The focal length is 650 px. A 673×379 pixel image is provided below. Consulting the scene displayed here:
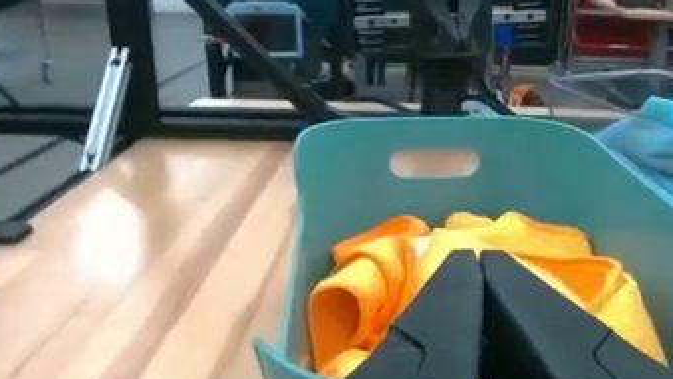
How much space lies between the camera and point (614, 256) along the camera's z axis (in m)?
0.339

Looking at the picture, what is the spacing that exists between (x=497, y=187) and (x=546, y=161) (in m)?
0.038

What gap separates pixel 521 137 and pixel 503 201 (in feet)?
0.147

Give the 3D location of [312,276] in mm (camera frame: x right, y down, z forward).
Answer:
(-13, 53, 401)

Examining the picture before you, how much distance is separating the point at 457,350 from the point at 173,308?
0.399 m

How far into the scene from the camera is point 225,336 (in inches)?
16.25

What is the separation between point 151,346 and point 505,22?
38.8cm

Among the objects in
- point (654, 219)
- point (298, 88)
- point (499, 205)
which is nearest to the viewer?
point (654, 219)

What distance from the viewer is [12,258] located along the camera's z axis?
0.522m

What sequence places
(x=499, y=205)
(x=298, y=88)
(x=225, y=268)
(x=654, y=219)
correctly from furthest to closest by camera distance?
(x=298, y=88) → (x=225, y=268) → (x=499, y=205) → (x=654, y=219)

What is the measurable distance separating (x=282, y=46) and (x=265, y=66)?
6.511 feet

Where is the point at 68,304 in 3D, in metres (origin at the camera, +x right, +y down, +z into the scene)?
(-0.176, 0.076, 0.457)

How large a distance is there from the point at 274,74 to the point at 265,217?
0.233 m

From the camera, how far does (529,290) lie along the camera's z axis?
0.281ft

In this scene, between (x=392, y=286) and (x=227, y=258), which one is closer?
(x=392, y=286)

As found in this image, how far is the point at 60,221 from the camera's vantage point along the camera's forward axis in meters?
0.580

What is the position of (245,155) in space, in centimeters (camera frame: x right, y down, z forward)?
(-9.7, -3.8, 72.5)

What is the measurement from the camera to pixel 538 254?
346 mm

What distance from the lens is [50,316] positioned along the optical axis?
0.442 meters

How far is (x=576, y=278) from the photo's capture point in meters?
0.285

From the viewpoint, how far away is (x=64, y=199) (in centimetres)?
62.7

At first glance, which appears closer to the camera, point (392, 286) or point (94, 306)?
point (392, 286)

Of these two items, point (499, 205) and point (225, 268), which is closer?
point (499, 205)
